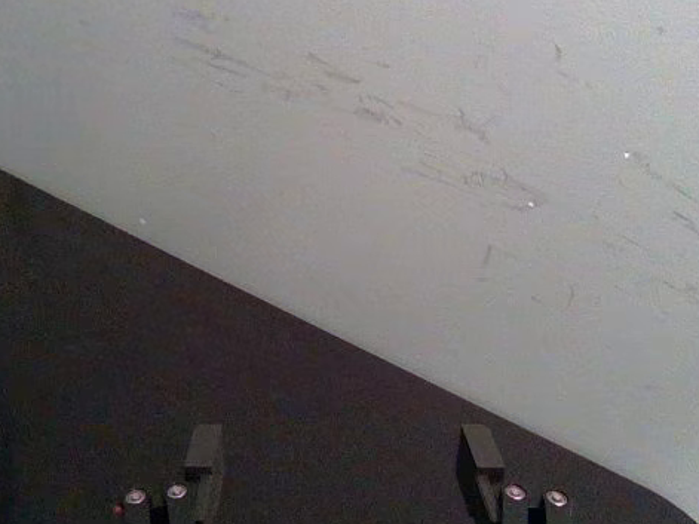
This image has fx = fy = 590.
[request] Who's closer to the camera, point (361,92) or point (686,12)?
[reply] point (686,12)
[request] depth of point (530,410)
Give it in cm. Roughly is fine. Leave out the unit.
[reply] 45
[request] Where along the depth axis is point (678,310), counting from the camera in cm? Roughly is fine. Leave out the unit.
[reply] 39
